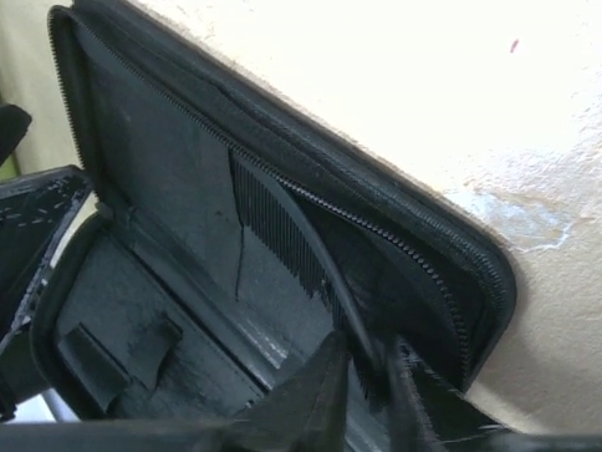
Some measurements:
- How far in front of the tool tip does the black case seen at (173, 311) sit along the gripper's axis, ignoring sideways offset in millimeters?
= 51
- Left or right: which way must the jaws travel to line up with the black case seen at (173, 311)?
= left
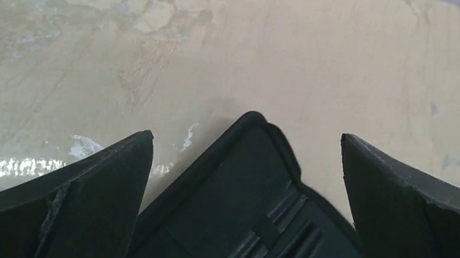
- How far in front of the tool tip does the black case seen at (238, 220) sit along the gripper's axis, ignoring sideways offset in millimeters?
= 20
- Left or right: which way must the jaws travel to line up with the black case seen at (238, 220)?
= left
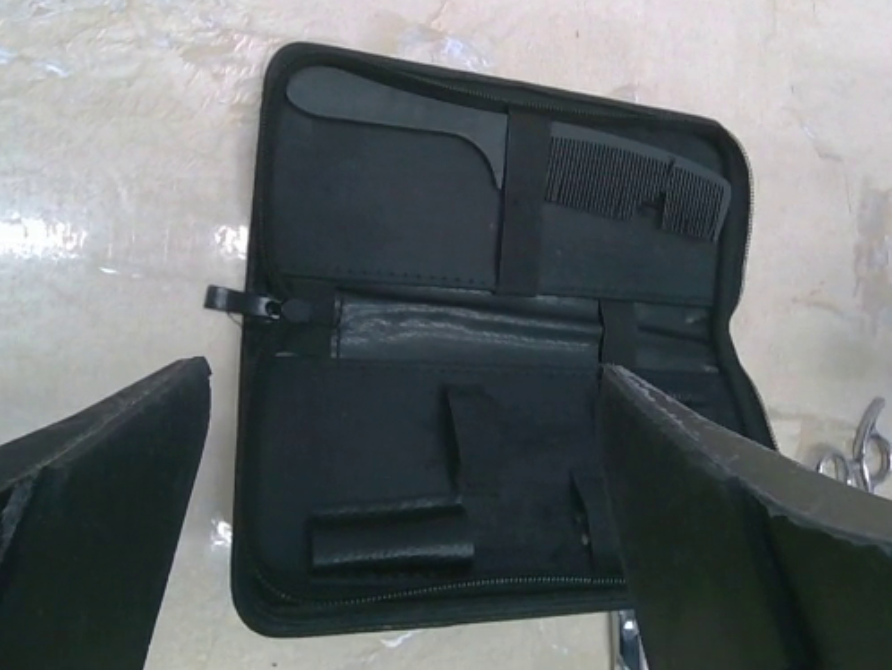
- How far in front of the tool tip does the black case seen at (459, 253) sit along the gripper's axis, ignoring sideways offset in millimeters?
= 111
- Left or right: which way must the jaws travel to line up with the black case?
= right
